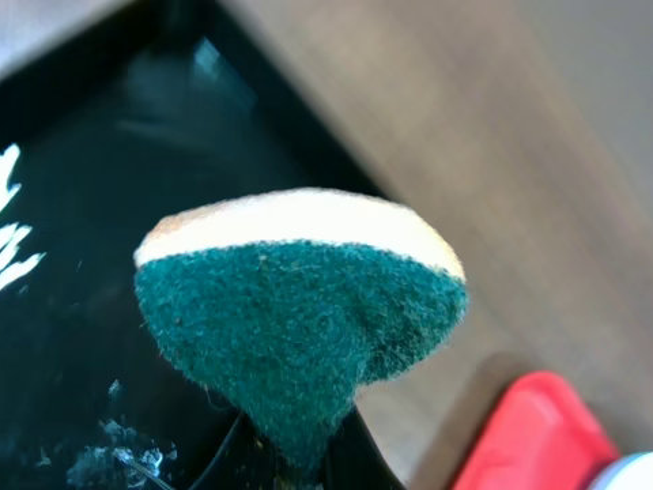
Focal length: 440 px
pixel (577, 207) distance to camera (centimetres): 42.1
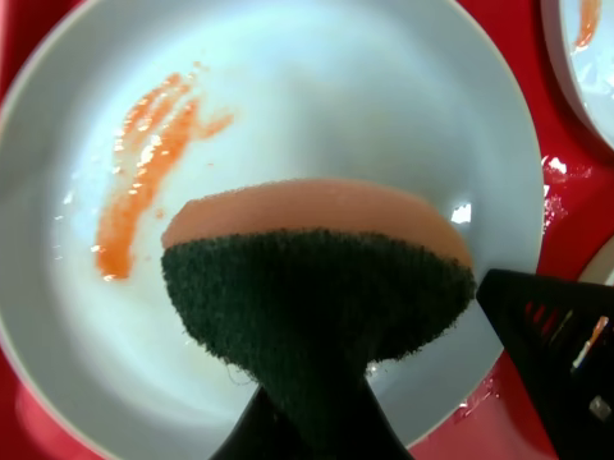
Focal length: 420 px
pixel (154, 304) distance to camera (centimetres): 15.1
